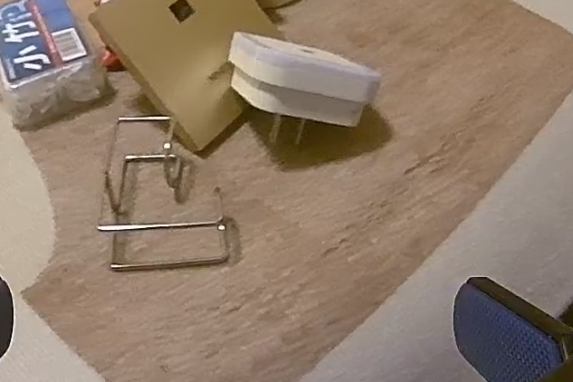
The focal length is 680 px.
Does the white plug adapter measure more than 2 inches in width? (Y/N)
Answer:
N.
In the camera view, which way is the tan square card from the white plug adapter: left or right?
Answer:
Left.
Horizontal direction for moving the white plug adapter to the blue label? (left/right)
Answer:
Left.
